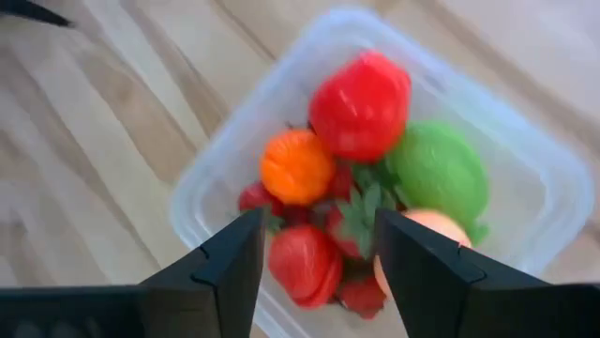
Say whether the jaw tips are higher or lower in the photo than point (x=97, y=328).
higher
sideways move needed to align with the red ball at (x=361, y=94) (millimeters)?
right by 23 mm
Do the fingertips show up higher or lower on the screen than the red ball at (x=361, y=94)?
lower
